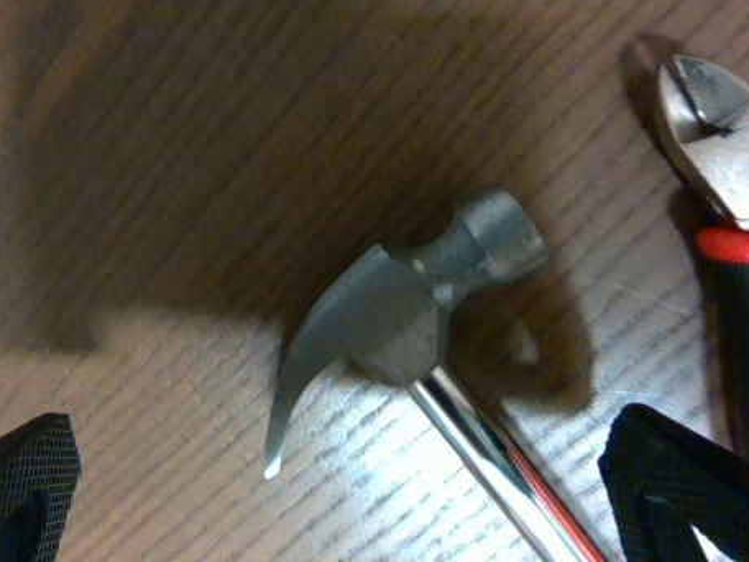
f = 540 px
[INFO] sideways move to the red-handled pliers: right: 69 mm
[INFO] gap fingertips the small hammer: 28 mm
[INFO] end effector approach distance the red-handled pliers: 11 mm
